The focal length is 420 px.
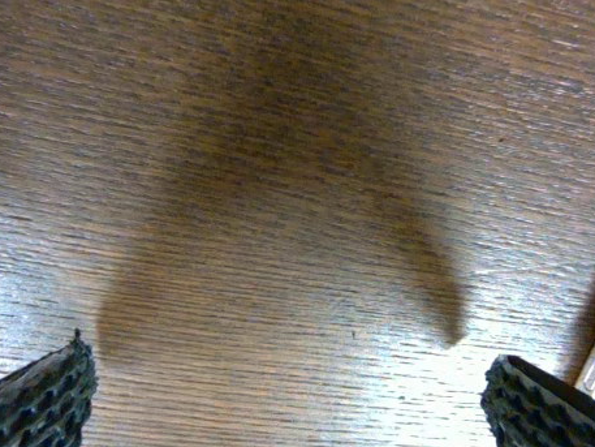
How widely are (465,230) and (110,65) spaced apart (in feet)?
0.283

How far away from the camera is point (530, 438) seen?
0.273ft

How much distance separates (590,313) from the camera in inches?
4.29

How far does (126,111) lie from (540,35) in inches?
3.46

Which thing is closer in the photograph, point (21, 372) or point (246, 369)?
point (21, 372)

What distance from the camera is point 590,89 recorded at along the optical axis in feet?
0.299

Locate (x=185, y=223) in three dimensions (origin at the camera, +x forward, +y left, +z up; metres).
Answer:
(0.096, 0.025, 0.000)

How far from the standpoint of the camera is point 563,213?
0.328 feet

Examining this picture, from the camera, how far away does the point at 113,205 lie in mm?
95

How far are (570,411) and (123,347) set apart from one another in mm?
97

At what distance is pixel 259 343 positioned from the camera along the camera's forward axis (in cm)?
10.8

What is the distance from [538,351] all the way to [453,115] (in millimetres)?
68

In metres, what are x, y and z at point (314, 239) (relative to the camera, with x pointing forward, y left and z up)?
(0.099, -0.004, -0.004)

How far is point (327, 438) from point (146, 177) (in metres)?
0.086

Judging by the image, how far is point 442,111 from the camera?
91 mm

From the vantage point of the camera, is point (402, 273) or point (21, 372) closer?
point (21, 372)

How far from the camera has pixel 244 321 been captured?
10.6 cm

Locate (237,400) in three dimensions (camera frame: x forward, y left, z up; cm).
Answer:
(11.3, 1.6, -4.8)

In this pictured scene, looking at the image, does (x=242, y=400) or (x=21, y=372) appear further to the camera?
(x=242, y=400)

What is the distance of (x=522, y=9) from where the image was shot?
0.085 metres

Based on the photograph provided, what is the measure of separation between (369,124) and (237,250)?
0.135 feet
